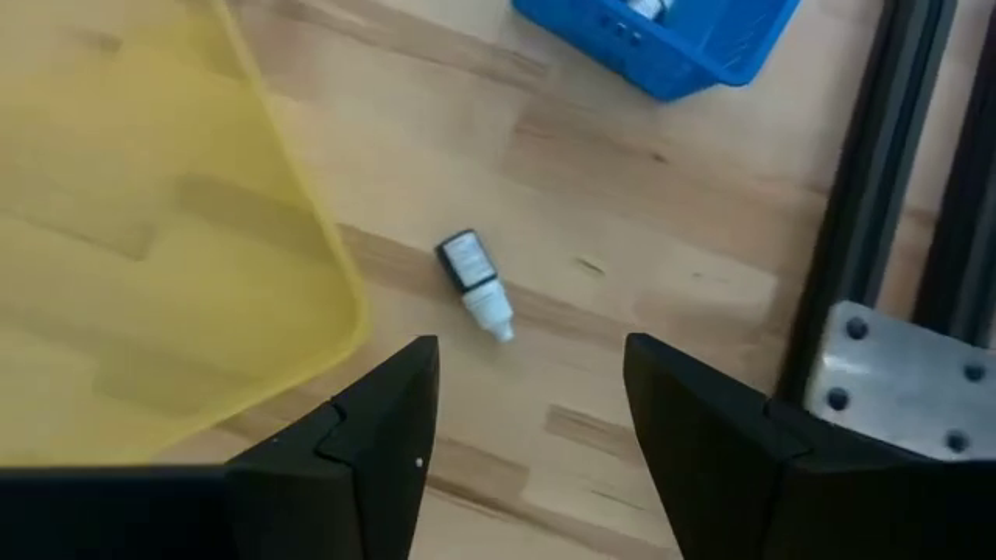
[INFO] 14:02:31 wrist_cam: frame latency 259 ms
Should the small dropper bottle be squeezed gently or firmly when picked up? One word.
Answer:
Gently
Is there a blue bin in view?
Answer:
Yes, a blue bin is partly visible at the top.
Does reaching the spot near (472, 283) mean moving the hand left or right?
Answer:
Left.
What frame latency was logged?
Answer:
The logged frame latency was 259 ms.
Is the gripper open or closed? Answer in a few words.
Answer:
The gripper is open.
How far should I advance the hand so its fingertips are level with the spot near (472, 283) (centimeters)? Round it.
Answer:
About 10 centimetres.
